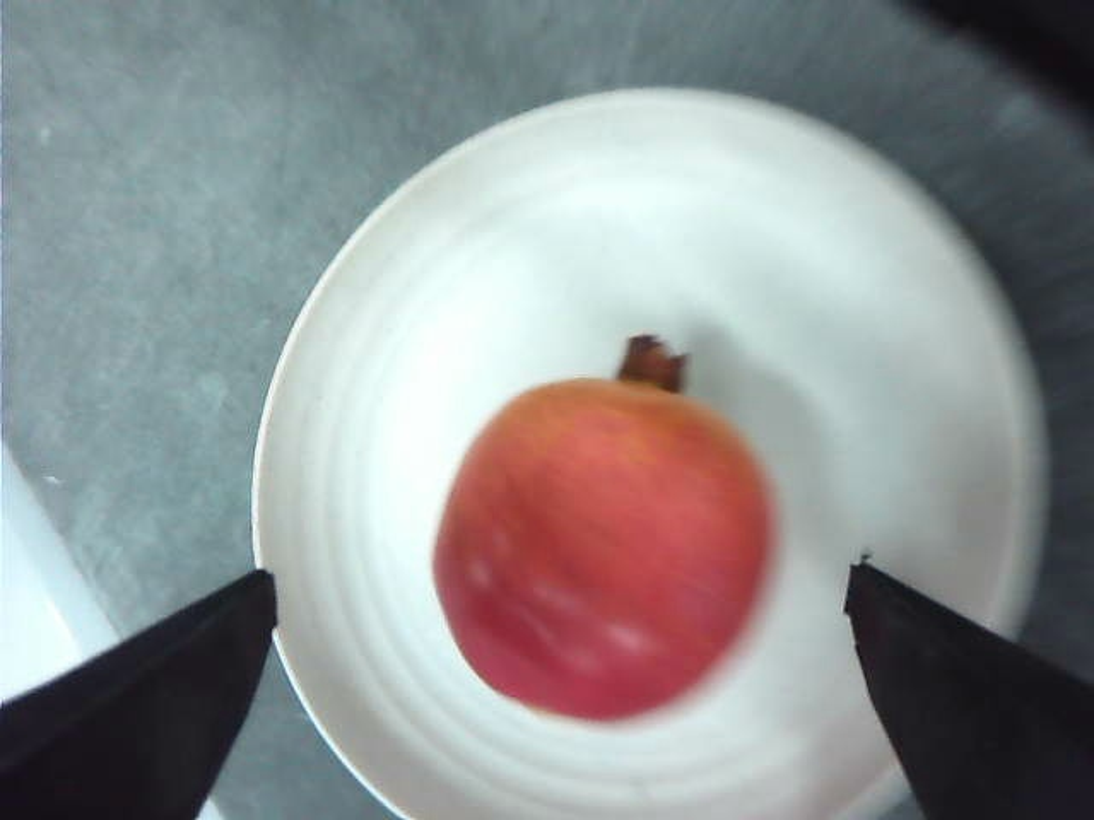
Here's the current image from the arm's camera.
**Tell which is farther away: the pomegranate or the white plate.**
white plate

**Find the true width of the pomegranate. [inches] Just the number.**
2.8

